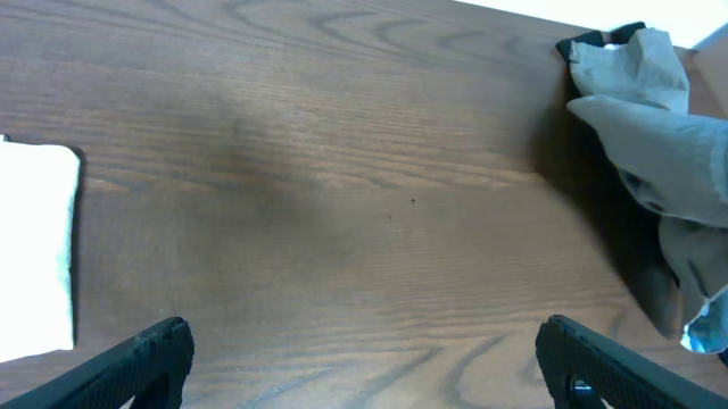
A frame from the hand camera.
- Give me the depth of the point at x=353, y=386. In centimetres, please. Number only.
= 33.4
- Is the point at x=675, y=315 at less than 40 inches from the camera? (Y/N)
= Y
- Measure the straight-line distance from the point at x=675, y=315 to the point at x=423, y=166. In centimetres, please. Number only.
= 40.6
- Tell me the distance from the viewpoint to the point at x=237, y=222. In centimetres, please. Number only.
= 35.8
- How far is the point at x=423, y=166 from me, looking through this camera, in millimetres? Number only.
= 459
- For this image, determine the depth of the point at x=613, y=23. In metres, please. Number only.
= 0.730
